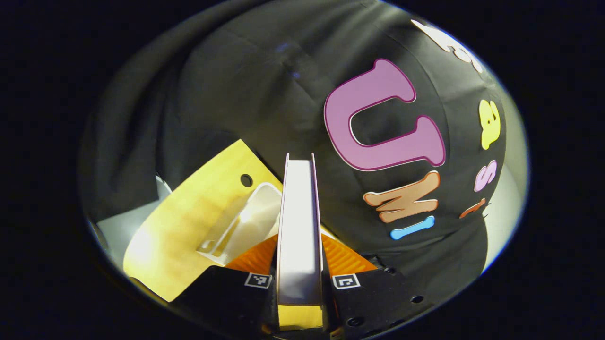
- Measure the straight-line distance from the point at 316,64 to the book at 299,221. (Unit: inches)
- About 11.7 inches
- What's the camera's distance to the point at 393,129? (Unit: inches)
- About 10.2 inches
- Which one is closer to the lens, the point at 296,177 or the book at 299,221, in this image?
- The book at 299,221
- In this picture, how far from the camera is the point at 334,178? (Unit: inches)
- About 16.3 inches
